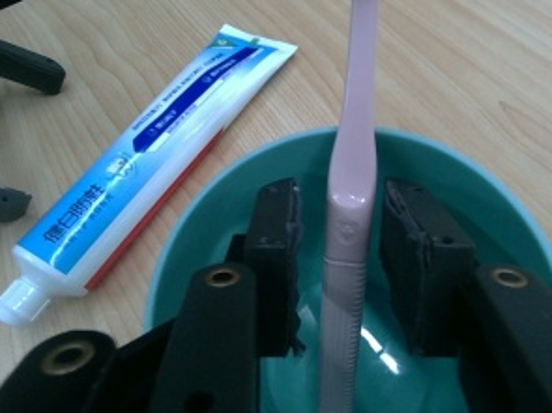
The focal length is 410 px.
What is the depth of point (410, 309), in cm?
7.8
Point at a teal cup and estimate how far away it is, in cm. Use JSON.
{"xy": [408, 382], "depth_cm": 15.8}
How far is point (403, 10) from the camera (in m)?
0.279
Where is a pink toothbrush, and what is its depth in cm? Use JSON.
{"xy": [352, 161], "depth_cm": 8.5}
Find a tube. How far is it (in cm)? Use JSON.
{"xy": [70, 249], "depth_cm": 17.5}
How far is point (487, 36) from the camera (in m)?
0.257
